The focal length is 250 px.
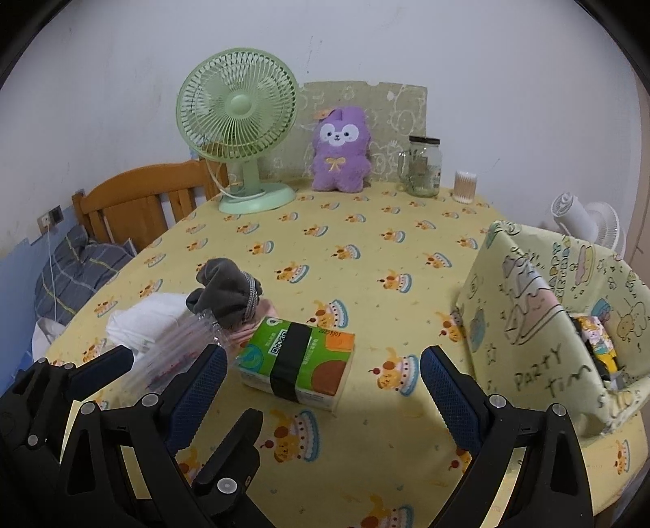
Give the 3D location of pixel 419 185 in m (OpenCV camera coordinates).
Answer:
(0.215, -0.207, 0.499)

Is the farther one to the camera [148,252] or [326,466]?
[148,252]

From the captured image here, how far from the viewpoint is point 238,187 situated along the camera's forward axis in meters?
0.507

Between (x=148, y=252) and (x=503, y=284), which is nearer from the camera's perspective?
(x=503, y=284)

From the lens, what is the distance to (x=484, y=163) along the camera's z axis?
525 mm

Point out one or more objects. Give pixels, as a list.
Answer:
- fabric bin (540, 309)

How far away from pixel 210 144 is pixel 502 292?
1.428 feet

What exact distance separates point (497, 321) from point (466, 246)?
0.232 metres

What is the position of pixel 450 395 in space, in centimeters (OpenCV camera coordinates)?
(4.7, 4.3, 7.7)

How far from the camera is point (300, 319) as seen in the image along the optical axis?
0.219 metres

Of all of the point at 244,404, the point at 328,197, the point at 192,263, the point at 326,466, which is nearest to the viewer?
the point at 326,466

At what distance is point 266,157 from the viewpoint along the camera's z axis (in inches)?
24.45

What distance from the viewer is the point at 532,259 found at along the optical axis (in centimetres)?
15.0

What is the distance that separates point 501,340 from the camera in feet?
0.386

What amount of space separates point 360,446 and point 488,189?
28.11 inches

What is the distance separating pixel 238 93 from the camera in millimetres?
303

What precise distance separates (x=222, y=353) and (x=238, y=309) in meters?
0.081

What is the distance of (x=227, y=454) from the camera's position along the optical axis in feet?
0.230
